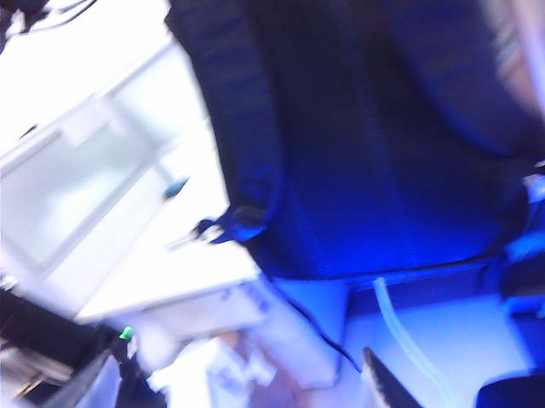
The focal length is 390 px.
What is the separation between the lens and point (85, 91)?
1.385 m

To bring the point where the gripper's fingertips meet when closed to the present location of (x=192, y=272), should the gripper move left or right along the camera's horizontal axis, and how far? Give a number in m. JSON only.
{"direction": "left", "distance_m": 0.184}

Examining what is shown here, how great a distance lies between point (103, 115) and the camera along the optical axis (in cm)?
133.3

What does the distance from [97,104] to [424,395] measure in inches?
54.46

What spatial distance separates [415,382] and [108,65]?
140.5 centimetres

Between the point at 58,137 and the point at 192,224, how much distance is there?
0.559 meters

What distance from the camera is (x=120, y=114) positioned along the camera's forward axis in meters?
1.377

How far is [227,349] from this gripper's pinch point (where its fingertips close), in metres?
1.072

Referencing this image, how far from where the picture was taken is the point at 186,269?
902 millimetres

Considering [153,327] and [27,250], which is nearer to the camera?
[27,250]

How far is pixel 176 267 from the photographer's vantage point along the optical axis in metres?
0.945

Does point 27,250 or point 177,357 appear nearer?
point 27,250

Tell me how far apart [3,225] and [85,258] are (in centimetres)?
23.0

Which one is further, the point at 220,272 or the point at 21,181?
the point at 21,181

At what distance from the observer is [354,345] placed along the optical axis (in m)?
1.375

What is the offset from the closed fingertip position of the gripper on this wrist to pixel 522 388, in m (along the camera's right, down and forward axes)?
(0.373, 0.239, 0.479)

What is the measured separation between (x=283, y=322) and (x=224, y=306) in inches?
7.25

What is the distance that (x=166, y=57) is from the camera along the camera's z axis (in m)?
1.216

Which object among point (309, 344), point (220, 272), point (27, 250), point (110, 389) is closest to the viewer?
point (110, 389)

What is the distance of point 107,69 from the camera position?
51.68 inches

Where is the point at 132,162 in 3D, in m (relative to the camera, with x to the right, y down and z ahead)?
(-0.522, -0.144, 1.398)

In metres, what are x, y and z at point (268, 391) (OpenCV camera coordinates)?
(-0.025, 0.542, 1.115)

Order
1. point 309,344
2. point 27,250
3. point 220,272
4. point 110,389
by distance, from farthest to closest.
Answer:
point 309,344 > point 27,250 > point 220,272 > point 110,389

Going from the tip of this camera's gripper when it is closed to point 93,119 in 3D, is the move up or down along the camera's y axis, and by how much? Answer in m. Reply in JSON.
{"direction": "up", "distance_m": 0.315}

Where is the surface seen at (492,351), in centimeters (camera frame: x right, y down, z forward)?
(62.0, 42.9, 112.0)

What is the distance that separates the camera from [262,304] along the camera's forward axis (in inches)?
42.98

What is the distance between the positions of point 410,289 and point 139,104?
119.7 centimetres
